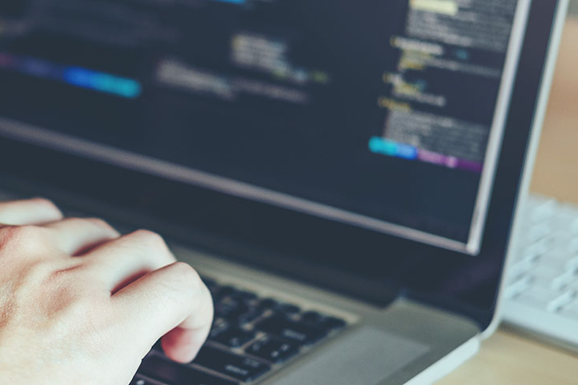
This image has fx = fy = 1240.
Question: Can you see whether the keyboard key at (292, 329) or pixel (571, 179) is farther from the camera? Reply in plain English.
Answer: When the keyboard key at (292, 329) and pixel (571, 179) are compared by camera distance, the farther is pixel (571, 179).

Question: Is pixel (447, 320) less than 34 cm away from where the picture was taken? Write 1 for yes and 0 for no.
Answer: 0

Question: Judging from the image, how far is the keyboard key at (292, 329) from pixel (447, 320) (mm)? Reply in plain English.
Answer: The straight-line distance between the keyboard key at (292, 329) and pixel (447, 320) is 66 mm.

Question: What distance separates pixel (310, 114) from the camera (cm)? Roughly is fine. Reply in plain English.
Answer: Relative to the camera, pixel (310, 114) sits at a depth of 50 cm.

